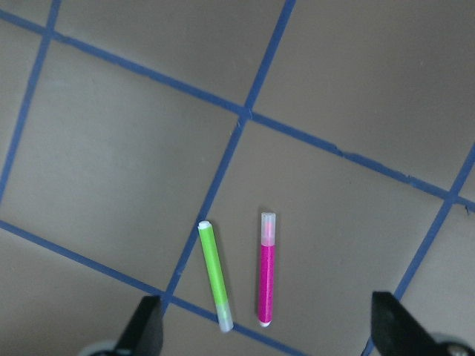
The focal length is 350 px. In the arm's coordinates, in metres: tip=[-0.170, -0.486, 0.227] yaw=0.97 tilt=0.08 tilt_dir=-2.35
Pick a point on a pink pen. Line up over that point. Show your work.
Pink pen: at (268, 218)
Where the gripper would land: (267, 208)
Offset right in the picture ≈ 0.001 m
Offset up in the picture ≈ -0.009 m
Picture right, in the arm's axes = (cos(yaw), sin(yaw)) = (cos(0.97), sin(0.97)) = (0.565, 0.825)
Picture up, in the arm's axes = (-sin(yaw), cos(yaw)) = (-0.825, 0.565)
Move = offset right × picture right + offset up × picture up = 0.001 × (0.565, 0.825) + (-0.009) × (-0.825, 0.565) = (0.008, -0.004) m
New position = tip + move = (-0.170, -0.486) + (0.008, -0.004) = (-0.162, -0.490) m
Length of the move = √(0.008² + (-0.004)²) = 0.009 m
Lined up to begin with (within 0.02 m)? 0.009 < 0.02, so yes
